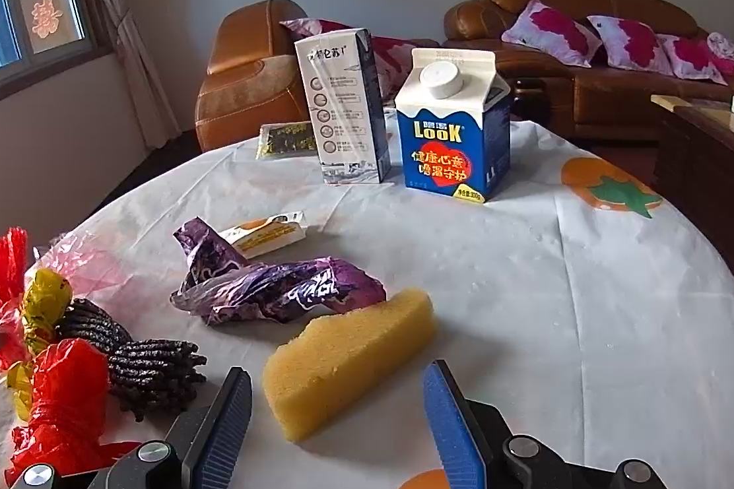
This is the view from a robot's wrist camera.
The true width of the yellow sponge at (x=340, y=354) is 3.8 cm.
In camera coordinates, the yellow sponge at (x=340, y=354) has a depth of 16.4 cm.
